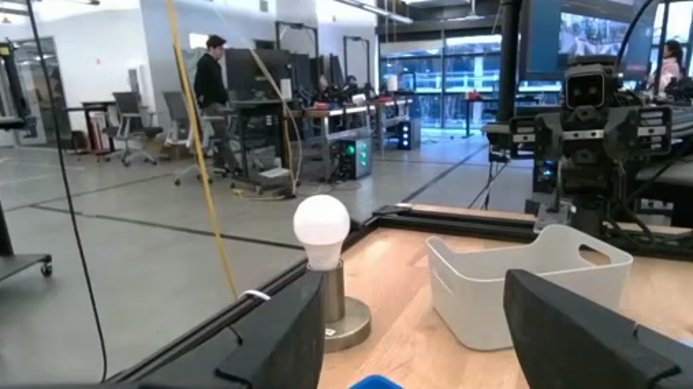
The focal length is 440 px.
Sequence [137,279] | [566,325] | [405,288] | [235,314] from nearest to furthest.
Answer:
[566,325] < [235,314] < [405,288] < [137,279]

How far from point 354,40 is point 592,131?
5522mm

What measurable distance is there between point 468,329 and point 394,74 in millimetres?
5333

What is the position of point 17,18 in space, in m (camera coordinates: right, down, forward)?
(-3.812, -2.041, 5.395)

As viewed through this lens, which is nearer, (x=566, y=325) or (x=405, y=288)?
(x=566, y=325)

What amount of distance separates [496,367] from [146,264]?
3027mm

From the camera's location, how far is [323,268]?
50.3 centimetres

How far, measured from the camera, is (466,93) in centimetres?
528.1

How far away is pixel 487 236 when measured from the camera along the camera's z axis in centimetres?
84.8

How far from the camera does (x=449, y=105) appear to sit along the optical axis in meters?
5.388

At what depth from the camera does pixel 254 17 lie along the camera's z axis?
579.1cm

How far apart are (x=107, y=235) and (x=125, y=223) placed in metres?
0.329

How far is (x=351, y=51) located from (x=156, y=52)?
101.16 inches

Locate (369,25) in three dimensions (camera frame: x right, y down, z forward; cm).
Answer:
(30.7, -217.8, 575.6)

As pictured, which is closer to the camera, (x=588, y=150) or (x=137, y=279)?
(x=588, y=150)

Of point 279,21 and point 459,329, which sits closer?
point 459,329

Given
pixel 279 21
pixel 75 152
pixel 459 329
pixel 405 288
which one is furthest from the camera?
pixel 75 152

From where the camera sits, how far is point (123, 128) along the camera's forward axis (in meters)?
5.837

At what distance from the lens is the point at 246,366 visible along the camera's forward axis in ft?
0.205

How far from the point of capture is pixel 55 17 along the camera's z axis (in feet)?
19.291

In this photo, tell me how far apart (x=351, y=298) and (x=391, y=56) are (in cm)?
532.6

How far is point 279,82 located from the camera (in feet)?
15.097

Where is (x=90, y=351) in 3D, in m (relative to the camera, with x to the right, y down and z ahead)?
(-1.180, 0.729, 2.081)
